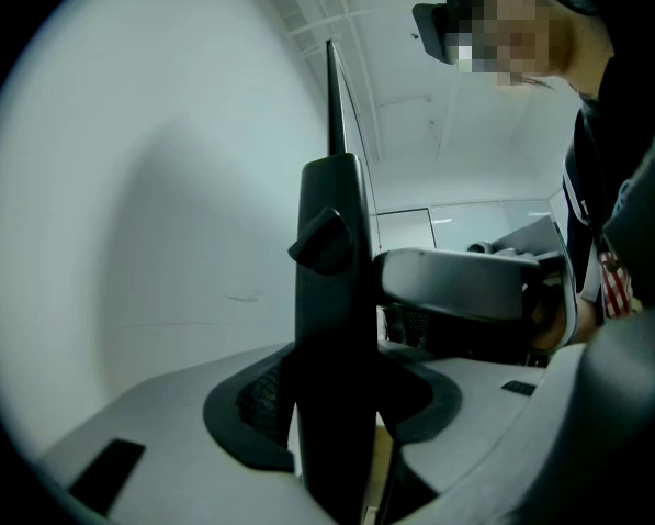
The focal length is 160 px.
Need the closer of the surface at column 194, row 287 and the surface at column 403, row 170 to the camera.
surface at column 194, row 287

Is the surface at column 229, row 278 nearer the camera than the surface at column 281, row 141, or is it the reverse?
surface at column 229, row 278

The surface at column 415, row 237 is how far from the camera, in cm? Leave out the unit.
214.4

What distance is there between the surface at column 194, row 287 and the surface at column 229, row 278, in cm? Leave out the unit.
9.5

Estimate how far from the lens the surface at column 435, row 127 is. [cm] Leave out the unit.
179.2

